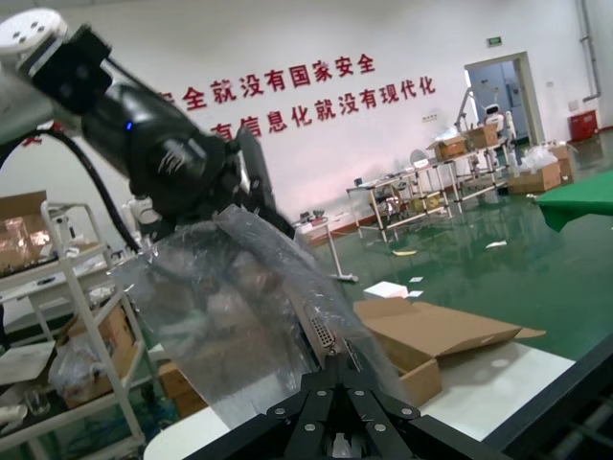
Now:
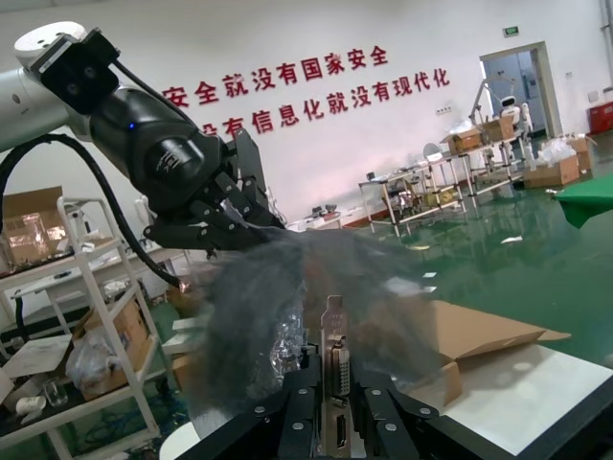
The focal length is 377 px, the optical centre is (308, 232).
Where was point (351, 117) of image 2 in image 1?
[338, 123]
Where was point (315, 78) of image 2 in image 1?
[303, 84]
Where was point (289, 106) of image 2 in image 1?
[277, 113]
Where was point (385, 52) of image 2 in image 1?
[372, 60]
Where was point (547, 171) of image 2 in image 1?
[530, 177]
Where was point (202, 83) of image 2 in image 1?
[190, 89]
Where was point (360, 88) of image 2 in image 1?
[348, 95]
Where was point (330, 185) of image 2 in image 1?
[318, 191]
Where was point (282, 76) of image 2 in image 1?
[270, 82]
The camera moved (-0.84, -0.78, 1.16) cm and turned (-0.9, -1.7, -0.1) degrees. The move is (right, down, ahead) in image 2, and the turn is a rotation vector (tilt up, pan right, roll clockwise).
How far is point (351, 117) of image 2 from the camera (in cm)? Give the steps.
Match in image 1: (338, 123)
Lens distortion: small
Corrected for the turn = (338, 123) rotated by (0.9, 1.7, 0.1) degrees = (350, 116)
Parallax in x = 350 - 351 = -1 px, too small to triangulate
Estimated depth ≈ 506.6 cm
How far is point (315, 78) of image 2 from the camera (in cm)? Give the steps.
Match in image 1: (303, 84)
Lens distortion: small
Corrected for the turn = (303, 84) rotated by (0.9, 1.7, 0.1) degrees = (314, 77)
Parallax in x = 314 - 315 = -1 px, too small to triangulate
Estimated depth ≈ 485.2 cm
